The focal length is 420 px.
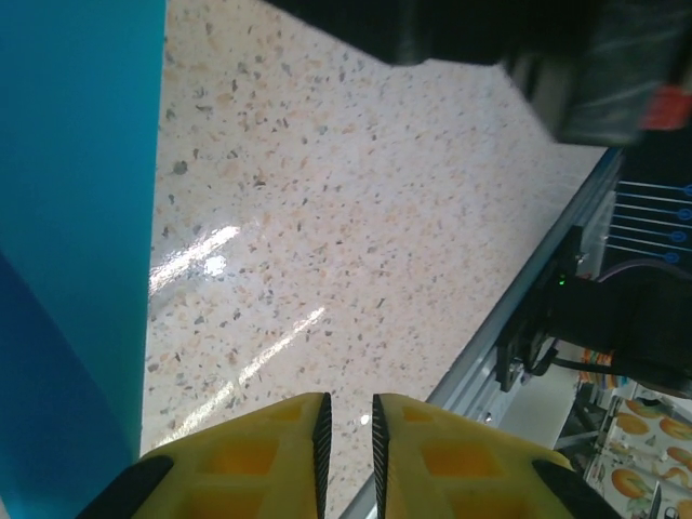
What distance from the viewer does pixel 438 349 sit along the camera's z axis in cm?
25.3

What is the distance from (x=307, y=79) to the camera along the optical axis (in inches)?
4.90

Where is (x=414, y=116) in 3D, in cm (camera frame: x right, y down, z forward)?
(2.8, -5.8, 17.2)

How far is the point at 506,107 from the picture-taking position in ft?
0.790

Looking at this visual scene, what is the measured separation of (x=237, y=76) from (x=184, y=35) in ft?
0.052

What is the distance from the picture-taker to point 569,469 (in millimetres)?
61

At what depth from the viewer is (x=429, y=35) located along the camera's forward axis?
6.1 cm

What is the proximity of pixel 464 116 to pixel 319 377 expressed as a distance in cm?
14.0

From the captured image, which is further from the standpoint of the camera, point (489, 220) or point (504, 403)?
point (504, 403)

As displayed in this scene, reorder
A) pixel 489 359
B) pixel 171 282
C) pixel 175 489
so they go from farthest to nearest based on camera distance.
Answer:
1. pixel 489 359
2. pixel 171 282
3. pixel 175 489

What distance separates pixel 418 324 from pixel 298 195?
0.388 feet

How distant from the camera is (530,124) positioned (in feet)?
0.908

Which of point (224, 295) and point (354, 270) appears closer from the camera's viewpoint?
point (224, 295)

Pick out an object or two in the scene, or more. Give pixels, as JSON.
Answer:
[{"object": "blue paper panel", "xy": [76, 216]}]

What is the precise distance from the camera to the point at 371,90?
148 mm

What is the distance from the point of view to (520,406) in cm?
48.3

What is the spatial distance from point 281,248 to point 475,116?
0.136 m

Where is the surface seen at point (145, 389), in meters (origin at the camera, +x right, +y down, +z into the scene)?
(-0.052, 0.034, 0.109)
